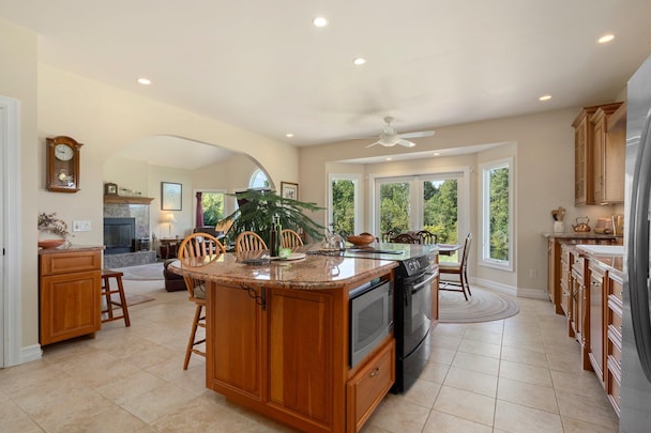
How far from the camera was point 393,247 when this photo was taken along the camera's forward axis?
317 centimetres

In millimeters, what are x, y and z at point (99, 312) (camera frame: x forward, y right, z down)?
(3182, -2198, 934)

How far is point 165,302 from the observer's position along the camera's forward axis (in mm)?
4659

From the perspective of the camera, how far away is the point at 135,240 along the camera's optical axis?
8.60 m

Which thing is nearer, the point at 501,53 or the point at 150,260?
the point at 501,53

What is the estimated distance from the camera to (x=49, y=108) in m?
3.26

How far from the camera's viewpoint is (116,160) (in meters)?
8.32

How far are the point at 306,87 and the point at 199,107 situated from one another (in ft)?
5.40

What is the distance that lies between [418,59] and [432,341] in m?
2.72

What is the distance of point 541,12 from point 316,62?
6.09 feet

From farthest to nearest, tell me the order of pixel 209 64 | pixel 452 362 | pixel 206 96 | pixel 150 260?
pixel 150 260 > pixel 206 96 > pixel 209 64 > pixel 452 362

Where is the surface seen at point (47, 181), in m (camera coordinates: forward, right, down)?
(3.19, -2.72, -0.35)

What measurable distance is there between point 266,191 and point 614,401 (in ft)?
16.0

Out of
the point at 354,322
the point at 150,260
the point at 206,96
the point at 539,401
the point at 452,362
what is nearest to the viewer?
the point at 354,322

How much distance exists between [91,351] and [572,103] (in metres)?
6.13

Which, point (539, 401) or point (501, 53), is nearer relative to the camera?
point (539, 401)

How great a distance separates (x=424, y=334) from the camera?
2.66 m

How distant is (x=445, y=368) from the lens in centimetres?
265

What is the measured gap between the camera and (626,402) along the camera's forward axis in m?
1.16

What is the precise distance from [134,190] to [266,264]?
27.2ft

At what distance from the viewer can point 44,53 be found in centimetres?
303

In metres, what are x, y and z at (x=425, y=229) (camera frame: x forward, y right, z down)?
(6.47, 1.94, 0.25)
